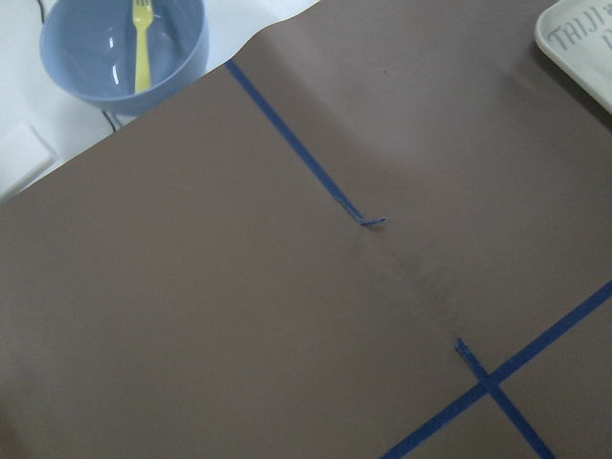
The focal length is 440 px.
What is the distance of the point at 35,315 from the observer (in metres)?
0.41

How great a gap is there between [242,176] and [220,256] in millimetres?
81

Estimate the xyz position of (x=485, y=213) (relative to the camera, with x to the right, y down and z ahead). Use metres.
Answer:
(0.159, -0.016, 0.396)

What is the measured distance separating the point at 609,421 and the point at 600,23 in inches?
14.66

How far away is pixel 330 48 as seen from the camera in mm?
461

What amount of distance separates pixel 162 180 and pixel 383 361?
268 mm

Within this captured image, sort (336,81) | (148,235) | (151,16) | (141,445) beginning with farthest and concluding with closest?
(151,16)
(336,81)
(148,235)
(141,445)

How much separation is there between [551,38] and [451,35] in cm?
9.6

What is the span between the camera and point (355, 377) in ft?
1.20

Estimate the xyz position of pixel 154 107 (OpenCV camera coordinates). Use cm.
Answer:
(-15.7, -12.9, 46.0)

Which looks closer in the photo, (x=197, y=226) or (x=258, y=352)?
(x=258, y=352)

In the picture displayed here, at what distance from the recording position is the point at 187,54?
1.767 ft

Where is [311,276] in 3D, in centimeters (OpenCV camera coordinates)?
(0.4, 4.0, 39.4)

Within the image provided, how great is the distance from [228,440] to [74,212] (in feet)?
0.85

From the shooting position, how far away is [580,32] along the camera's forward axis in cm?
43.9

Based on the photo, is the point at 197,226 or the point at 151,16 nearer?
the point at 197,226

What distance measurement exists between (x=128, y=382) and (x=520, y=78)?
45.8 cm

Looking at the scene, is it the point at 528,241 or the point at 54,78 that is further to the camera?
the point at 54,78

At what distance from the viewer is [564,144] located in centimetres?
40.7

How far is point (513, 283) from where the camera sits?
0.38 metres

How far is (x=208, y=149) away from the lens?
0.44 meters

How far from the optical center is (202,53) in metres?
0.49

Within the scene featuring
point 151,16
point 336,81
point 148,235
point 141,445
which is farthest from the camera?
point 151,16
